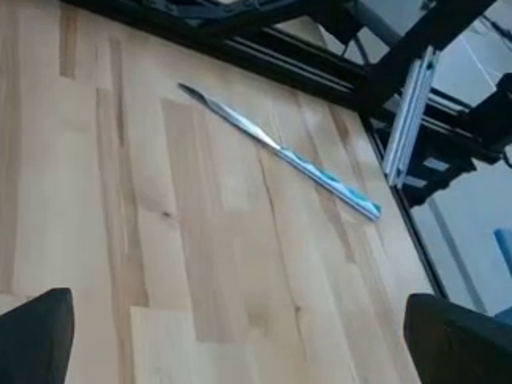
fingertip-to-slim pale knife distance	404 mm
